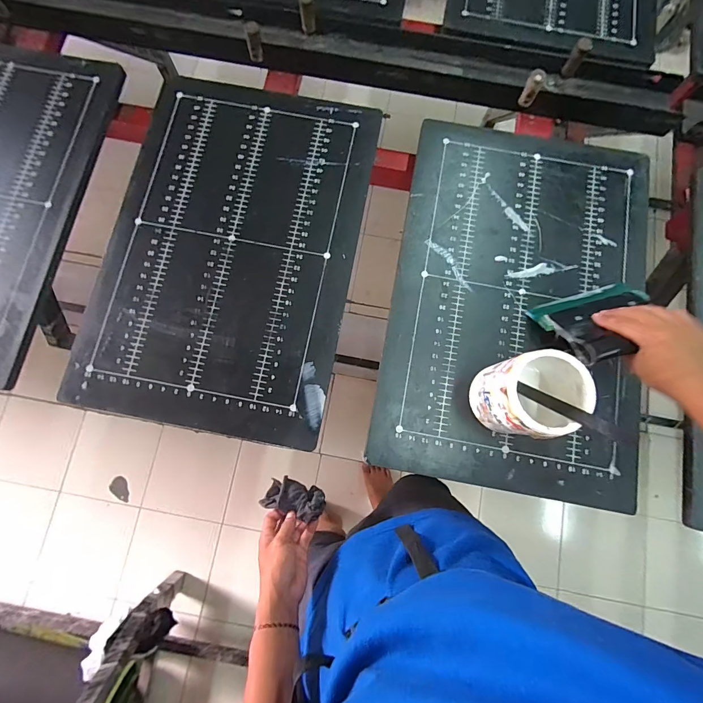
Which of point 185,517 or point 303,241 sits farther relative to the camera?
point 185,517

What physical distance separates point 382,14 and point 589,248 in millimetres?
589

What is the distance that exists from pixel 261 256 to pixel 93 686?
3.839 feet

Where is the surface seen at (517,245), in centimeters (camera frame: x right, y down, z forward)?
(27.7, -17.6, 59.6)

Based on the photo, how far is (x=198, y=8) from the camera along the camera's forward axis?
67.7 cm

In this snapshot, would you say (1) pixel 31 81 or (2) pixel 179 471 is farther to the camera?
(2) pixel 179 471

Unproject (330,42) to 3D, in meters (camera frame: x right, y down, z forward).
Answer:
(-0.040, -0.577, 0.667)

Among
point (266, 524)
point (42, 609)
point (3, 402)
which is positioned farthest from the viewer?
point (3, 402)

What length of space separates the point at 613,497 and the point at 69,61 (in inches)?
46.78

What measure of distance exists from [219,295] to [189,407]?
180 millimetres

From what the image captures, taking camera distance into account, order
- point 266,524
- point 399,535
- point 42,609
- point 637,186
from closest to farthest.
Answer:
1. point 399,535
2. point 266,524
3. point 637,186
4. point 42,609

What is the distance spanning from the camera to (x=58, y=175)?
0.620m

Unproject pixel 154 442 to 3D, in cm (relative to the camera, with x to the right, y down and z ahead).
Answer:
(-80.3, 37.0, 145.4)

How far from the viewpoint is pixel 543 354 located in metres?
0.425

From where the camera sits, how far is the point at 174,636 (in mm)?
1214

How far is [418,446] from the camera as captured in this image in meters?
0.532

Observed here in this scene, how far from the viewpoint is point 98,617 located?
4.432 feet

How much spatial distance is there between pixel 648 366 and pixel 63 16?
3.811ft

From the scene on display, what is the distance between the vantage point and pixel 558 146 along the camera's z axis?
65.2 centimetres

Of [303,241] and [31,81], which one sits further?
[31,81]

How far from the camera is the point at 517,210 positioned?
0.608m

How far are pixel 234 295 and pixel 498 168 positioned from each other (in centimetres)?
50.4

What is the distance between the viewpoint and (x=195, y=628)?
1322mm
